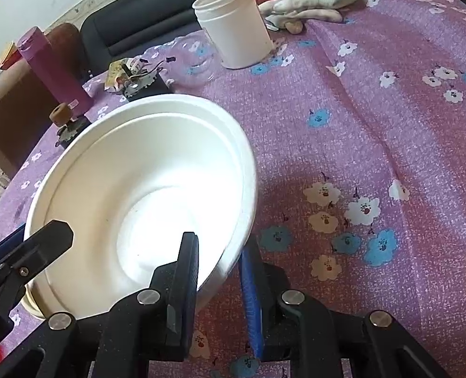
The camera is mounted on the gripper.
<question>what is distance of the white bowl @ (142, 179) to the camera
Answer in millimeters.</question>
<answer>The depth is 195 mm.</answer>
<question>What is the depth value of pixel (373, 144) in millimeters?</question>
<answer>213 mm, roughly.</answer>
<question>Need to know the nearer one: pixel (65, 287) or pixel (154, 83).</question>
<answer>Pixel (65, 287) is in front.</answer>
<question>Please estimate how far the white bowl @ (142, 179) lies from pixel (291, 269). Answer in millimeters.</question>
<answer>Somewhere around 120 mm.</answer>
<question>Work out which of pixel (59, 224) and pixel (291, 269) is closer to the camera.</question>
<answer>Going with pixel (59, 224).</answer>
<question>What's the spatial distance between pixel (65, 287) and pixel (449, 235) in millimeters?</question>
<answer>It comes to 244 mm.</answer>
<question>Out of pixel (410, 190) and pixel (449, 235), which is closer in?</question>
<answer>The nearer one is pixel (449, 235).</answer>
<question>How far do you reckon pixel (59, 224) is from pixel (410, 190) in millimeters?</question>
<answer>About 227 mm apart.</answer>
